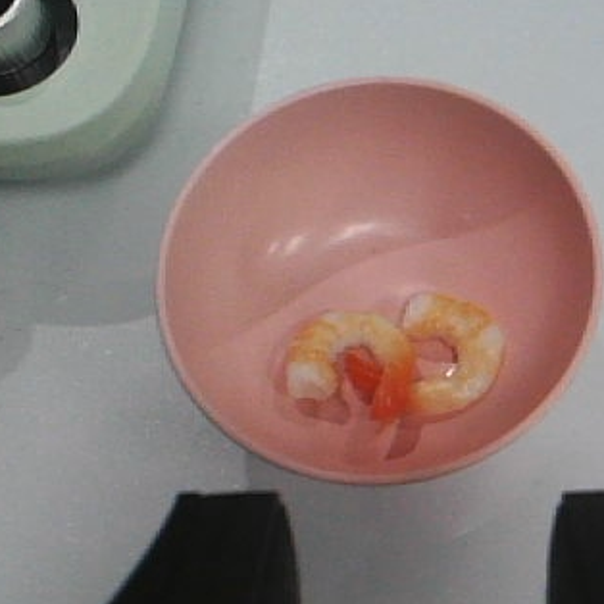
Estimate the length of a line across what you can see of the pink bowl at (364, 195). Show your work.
Actual span: about 13.3 cm
Edges: (158, 280), (601, 280)
Apparent span = 601 - 158 = 443 px
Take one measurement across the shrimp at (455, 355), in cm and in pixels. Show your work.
Actual span: about 3.9 cm
Edges: (450, 298), (461, 409)
Apparent span = sqrt((461 - 450)^2 + (409 - 298)^2) = 112 px
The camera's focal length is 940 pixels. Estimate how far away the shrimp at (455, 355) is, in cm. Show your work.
Depth = focal length * actual span / apparent span = 940 * 3.9 / 112 = 32.7 cm
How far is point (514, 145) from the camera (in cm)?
30.8
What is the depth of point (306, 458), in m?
0.284
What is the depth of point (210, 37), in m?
0.395
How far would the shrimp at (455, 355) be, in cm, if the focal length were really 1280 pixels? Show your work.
Depth = focal length * actual span / apparent span = 1280 * 3.9 / 112 = 44.6 cm
